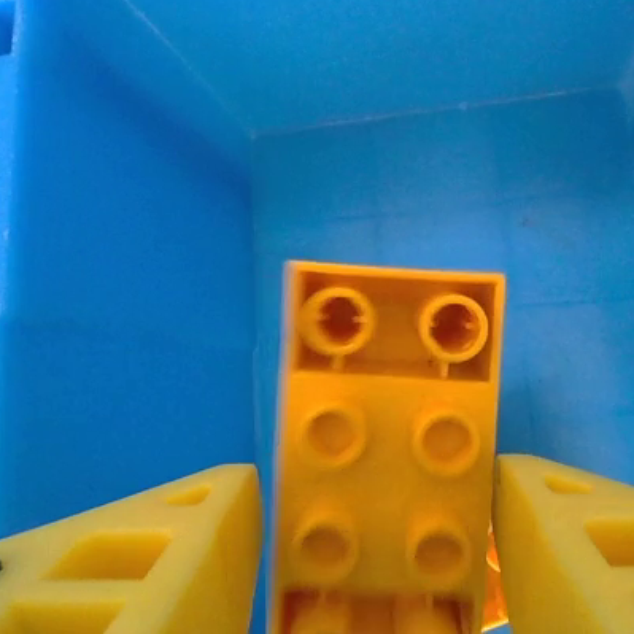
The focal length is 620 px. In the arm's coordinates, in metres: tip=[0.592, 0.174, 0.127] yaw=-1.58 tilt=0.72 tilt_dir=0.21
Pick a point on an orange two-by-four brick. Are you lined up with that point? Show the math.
Orange two-by-four brick: pixel (393, 348)
Spot straight below the gripper: (376, 488)
Offset right in the picture ≈ 0.004 m
Offset up in the picture ≈ 0.020 m
Picture right, in the arm's axes = (cos(yaw), sin(yaw)) = (cos(-1.58), sin(-1.58)) = (-0.009, -1.000)
Picture up, in the arm's axes = (-sin(yaw), cos(yaw)) = (1.000, -0.009)
Move = offset right × picture right + offset up × picture up = 0.004 × (-0.009, -1.000) + 0.020 × (1.000, -0.009) = (0.020, -0.004) m
Goal = tip + move = (0.592, 0.174) + (0.020, -0.004) = (0.612, 0.170) m
Length of the move = √(0.020² + (-0.004)²) = 0.02040 m
Lined up (within 0.02 m)? 0.02040 ≥ 0.02, so no
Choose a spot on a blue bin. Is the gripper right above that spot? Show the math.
Blue bin: pixel (587, 85)
Spot straight below the gripper: (376, 488)
Offset right in the picture ≈ 0.052 m
Offset up in the picture ≈ 0.109 m
Picture right, in the arm's axes = (cos(yaw), sin(yaw)) = (cos(-1.58), sin(-1.58)) = (-0.009, -1.000)
Picture up, in the arm's axes = (-sin(yaw), cos(yaw)) = (1.000, -0.009)
Move = offset right × picture right + offset up × picture up = 0.052 × (-0.009, -1.000) + 0.109 × (1.000, -0.009) = (0.109, -0.053) m
Goal = tip + move = (0.592, 0.174) + (0.109, -0.053) = (0.701, 0.121) m
Length of the move = √(0.109² + (-0.053)²) = 0.121 m
Lined up (within 0.02 m)? 0.121 ≥ 0.02, so no
